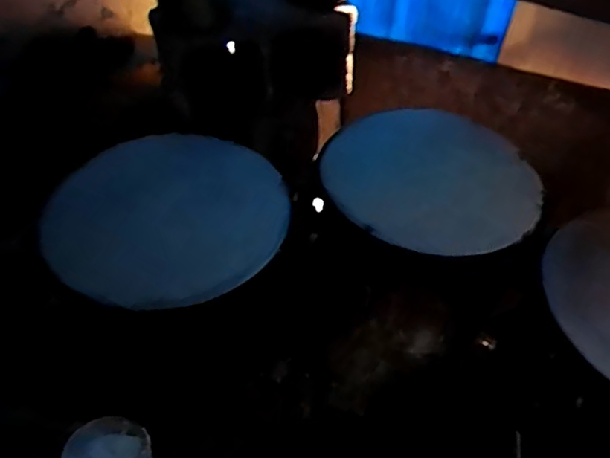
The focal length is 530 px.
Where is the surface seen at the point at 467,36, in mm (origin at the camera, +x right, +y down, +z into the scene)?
(351, -417, 1152)

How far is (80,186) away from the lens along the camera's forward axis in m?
0.883

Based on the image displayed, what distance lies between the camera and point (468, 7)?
3.679ft

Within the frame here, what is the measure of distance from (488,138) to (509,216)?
0.217 meters

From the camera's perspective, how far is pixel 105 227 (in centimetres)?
85.2

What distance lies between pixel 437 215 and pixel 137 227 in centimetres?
48.2

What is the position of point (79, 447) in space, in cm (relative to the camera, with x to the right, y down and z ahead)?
(-25.6, 24.8, 60.7)

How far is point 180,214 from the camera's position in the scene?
886 millimetres

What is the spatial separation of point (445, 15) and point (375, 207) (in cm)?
56.5

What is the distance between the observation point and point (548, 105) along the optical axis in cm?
113.3

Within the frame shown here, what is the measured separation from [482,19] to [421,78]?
18.6cm

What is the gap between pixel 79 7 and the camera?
135.2 centimetres

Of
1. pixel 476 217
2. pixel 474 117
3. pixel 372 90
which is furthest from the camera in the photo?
pixel 372 90

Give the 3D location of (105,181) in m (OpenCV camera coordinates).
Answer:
(-0.328, -0.079, 0.876)

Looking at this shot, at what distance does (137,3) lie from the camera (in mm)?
1597

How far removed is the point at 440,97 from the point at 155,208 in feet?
2.334

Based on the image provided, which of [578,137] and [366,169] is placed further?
[578,137]

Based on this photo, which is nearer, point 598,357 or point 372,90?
point 598,357

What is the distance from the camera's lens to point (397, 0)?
121.3 cm

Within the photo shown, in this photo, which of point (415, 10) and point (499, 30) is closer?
point (499, 30)

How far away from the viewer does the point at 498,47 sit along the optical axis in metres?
1.126

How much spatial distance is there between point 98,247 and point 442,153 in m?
0.596

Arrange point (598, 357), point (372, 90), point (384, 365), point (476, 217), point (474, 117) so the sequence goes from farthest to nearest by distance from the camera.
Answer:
point (372, 90)
point (474, 117)
point (384, 365)
point (476, 217)
point (598, 357)
